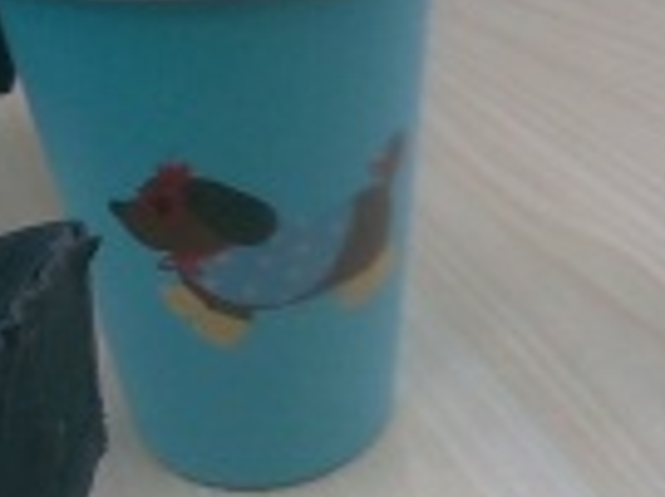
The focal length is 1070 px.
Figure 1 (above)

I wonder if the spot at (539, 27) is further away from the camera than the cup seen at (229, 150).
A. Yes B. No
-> A. Yes
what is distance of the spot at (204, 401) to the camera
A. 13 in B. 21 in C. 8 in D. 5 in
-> C. 8 in
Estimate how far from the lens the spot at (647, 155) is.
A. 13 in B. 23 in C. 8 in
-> A. 13 in
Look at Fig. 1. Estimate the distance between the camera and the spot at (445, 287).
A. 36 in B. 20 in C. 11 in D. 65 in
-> C. 11 in
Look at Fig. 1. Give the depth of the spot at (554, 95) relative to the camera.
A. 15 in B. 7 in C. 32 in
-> A. 15 in
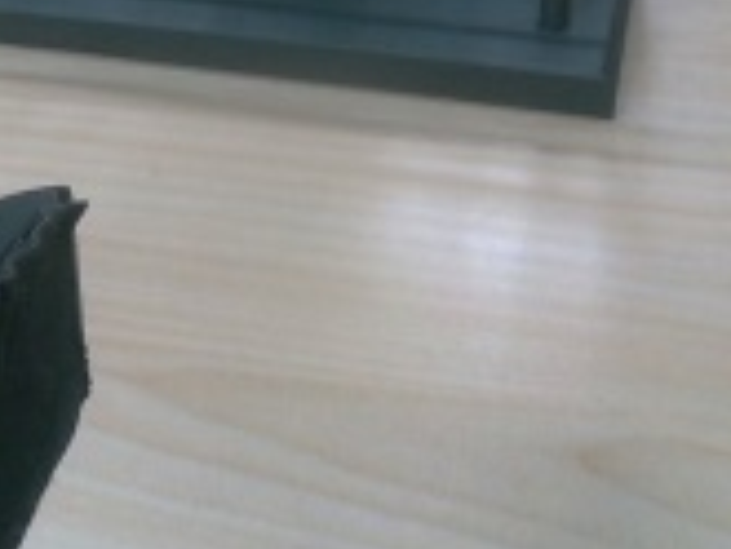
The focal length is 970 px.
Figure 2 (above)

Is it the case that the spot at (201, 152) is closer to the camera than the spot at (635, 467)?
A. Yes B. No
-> B. No
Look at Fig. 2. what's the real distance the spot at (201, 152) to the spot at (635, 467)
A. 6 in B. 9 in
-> A. 6 in
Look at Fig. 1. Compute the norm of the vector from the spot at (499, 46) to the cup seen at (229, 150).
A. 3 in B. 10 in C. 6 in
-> B. 10 in
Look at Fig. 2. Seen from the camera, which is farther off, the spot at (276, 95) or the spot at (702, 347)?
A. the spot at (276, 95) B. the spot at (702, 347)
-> A. the spot at (276, 95)
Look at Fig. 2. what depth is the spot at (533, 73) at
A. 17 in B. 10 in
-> B. 10 in
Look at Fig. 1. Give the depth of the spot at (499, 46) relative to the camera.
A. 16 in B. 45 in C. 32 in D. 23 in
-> A. 16 in
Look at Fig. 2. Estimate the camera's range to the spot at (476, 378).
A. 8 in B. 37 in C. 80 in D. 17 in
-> A. 8 in
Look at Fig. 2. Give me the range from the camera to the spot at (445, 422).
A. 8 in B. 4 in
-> A. 8 in
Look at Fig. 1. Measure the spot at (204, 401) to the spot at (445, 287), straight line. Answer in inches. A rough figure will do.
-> 4 in
